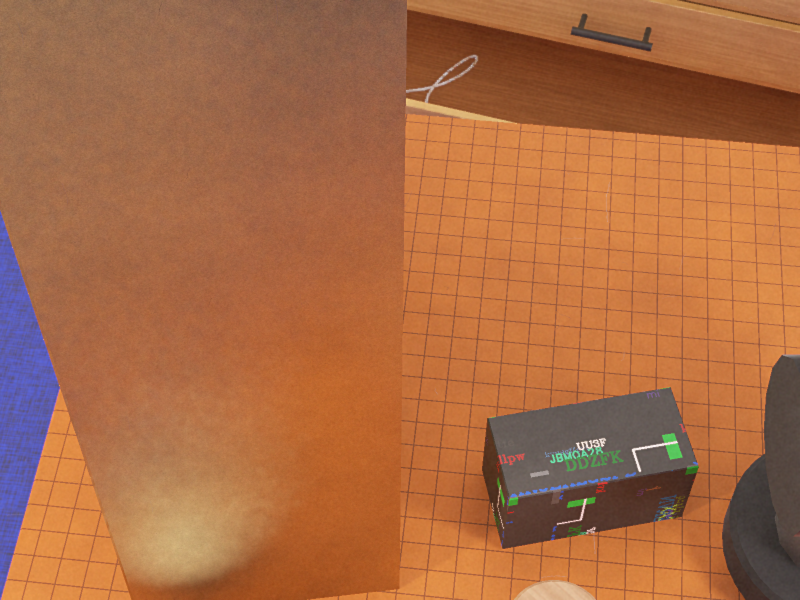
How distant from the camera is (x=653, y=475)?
39.07 inches

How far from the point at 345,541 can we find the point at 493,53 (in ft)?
4.104

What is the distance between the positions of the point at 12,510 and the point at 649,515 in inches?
45.24

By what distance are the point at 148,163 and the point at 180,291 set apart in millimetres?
94

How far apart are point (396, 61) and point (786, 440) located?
0.429 metres

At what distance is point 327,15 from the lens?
583mm

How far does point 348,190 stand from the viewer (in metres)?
0.671

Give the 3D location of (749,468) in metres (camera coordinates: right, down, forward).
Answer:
(0.240, 0.116, 1.041)

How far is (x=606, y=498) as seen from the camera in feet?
3.302

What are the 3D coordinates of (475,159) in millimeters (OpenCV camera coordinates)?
(62, -115, 1241)

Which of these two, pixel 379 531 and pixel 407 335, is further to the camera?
pixel 407 335

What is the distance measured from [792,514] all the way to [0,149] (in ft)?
1.728

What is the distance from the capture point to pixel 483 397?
111.0 centimetres

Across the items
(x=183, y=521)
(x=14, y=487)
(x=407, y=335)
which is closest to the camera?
(x=183, y=521)

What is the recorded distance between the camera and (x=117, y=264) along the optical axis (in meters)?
0.693

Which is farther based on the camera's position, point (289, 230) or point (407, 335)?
point (407, 335)

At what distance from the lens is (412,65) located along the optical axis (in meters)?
2.079

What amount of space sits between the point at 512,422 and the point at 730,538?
165 mm

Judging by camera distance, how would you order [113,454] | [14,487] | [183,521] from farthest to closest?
[14,487], [183,521], [113,454]

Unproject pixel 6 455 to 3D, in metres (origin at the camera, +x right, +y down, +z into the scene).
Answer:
(-0.521, 0.206, 2.011)

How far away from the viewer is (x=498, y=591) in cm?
102.2

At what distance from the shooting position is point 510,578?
102.8cm

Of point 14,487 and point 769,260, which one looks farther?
point 14,487
